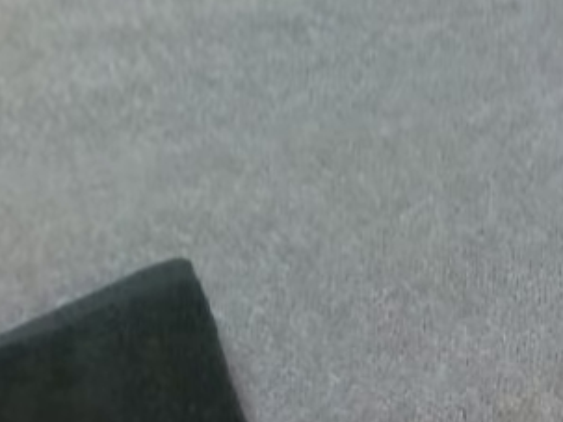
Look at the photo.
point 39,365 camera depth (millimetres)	409
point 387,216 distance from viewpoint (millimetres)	444
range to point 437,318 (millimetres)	423
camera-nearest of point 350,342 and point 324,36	point 350,342
